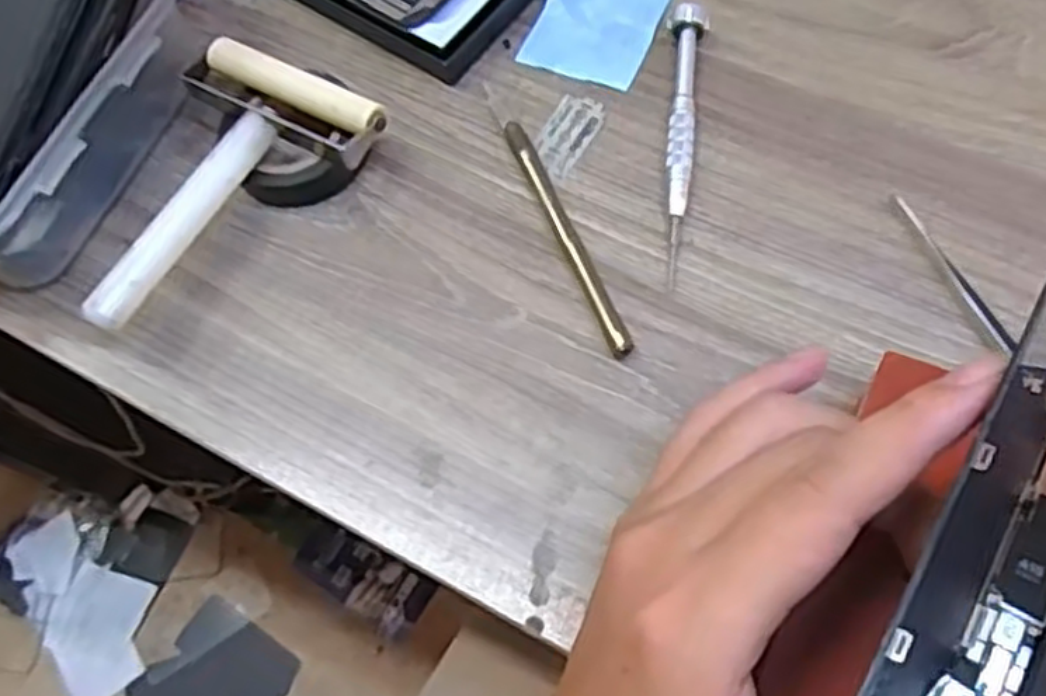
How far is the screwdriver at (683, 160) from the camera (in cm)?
38.5
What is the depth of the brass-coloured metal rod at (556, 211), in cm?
37.7
